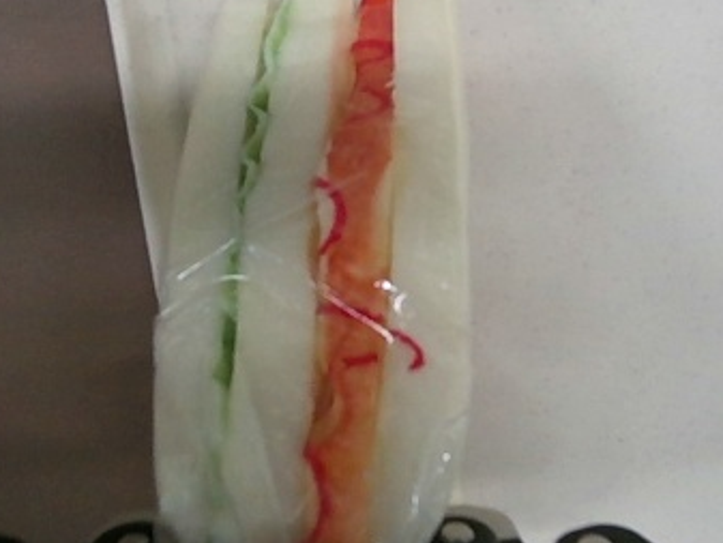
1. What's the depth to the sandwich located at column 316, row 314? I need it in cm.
Somewhere near 12.7 centimetres.
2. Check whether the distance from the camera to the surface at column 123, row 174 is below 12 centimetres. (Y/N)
N
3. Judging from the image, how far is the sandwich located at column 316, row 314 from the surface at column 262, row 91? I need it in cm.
Straight line: 4.7 centimetres.
